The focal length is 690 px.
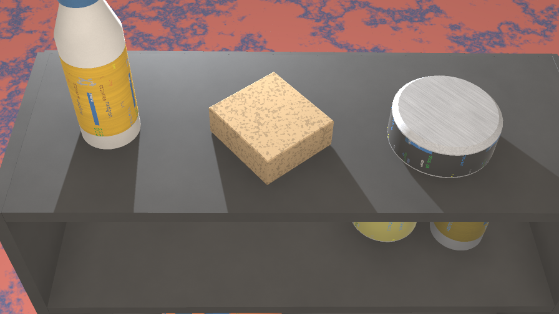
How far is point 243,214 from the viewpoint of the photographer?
1.656 ft

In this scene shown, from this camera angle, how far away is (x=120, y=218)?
50.6 cm

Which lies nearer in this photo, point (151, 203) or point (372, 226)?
point (151, 203)

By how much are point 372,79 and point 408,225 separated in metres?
0.144

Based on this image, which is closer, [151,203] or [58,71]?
[151,203]

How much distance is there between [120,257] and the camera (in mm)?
641

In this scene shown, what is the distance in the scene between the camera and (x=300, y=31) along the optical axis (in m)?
2.509

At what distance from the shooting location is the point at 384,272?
63.7 centimetres

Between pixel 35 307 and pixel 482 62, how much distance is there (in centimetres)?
45.3

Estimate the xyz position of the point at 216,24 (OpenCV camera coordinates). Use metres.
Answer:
(-0.230, -0.487, 2.524)

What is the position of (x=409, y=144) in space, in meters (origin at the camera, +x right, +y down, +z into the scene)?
(0.098, -0.010, 0.516)

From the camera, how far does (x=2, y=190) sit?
0.511m

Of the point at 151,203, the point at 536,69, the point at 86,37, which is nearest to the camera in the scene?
the point at 86,37

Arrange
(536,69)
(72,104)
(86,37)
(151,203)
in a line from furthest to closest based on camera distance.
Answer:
(536,69)
(72,104)
(151,203)
(86,37)

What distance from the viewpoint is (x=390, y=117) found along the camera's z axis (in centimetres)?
53.7

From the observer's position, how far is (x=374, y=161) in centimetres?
53.9

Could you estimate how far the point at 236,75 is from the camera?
1.967 feet

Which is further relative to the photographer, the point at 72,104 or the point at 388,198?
the point at 72,104

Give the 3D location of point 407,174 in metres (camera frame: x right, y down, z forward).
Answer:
(0.099, 0.013, 0.531)

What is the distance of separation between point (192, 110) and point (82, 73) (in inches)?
4.47

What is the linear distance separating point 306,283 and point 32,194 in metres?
0.255

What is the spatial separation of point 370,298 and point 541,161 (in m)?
0.192

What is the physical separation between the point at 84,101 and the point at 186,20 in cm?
209.7
